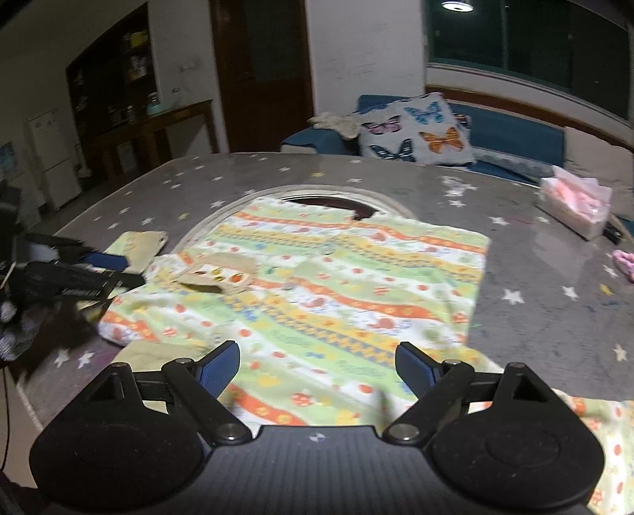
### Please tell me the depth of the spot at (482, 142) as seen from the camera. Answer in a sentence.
I'd say 1.46 m.

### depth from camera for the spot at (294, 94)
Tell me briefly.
Looks like 2.01 m.

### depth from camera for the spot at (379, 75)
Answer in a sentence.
That's 1.61 m.

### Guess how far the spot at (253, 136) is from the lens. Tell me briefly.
About 2.34 m.

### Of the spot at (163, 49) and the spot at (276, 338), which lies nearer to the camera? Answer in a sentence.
That would be the spot at (276, 338).

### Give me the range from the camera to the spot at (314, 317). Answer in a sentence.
The camera is 0.24 m from the spot at (314, 317).

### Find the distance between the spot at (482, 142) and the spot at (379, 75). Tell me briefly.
Looks like 0.81 m.

